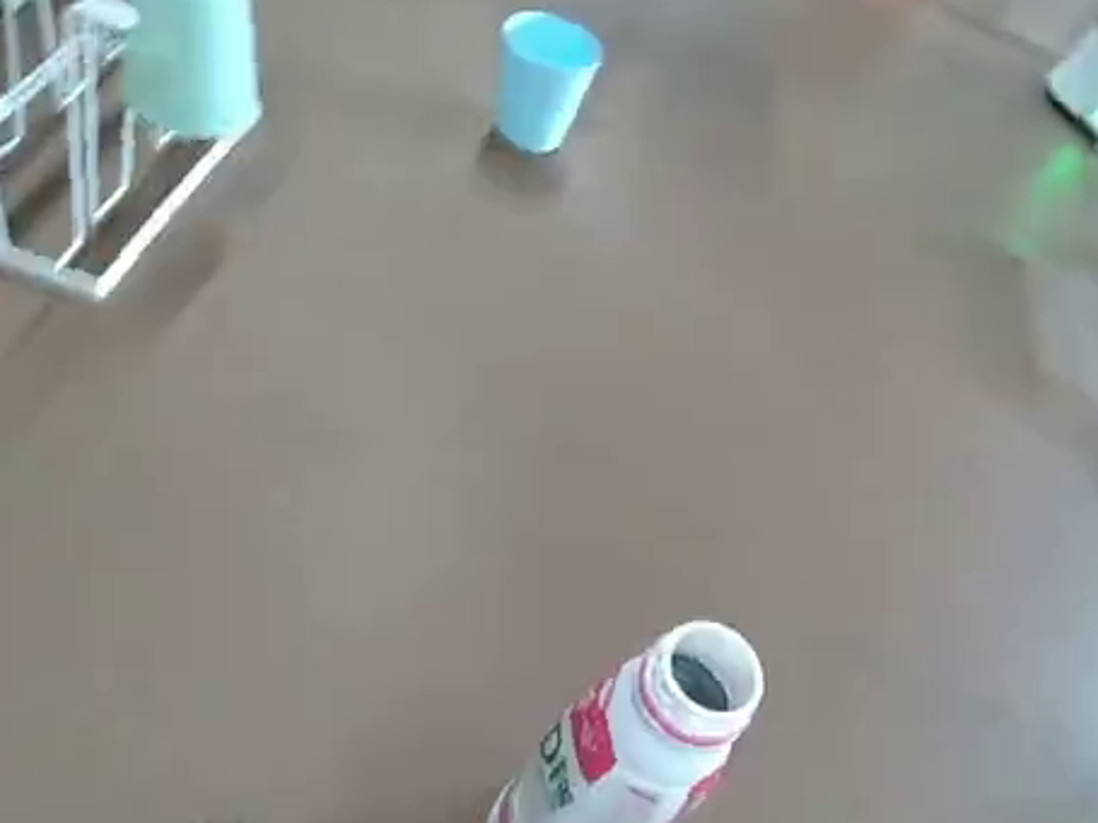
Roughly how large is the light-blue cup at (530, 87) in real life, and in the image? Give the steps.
Real size ~ 10.4 cm
Edge pixels: (506, 139), (563, 19)
Apparent size = sqrt((563 - 506)**2 + (139 - 19)**2) = 133 px
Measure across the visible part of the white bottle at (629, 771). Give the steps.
Real size ~ 5.5 cm
Edge pixels: (568, 710), (676, 817)
Apparent size = sqrt((676 - 568)**2 + (817 - 710)**2) = 152 px
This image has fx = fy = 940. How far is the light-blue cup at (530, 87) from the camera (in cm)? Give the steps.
Depth = focal length * real size / apparent size = 940 * 10.4 / 133 = 73.5 cm
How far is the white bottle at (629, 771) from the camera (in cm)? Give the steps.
Depth = focal length * real size / apparent size = 940 * 5.5 / 152 = 34.0 cm
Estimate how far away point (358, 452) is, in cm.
55.1
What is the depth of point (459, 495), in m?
0.56
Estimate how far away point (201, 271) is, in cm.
59.2
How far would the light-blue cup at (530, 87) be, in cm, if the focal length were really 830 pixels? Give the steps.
Depth = focal length * real size / apparent size = 830 * 10.4 / 133 = 64.9 cm
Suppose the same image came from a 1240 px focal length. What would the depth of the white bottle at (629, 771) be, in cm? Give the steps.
Depth = focal length * real size / apparent size = 1240 * 5.5 / 152 = 44.9 cm
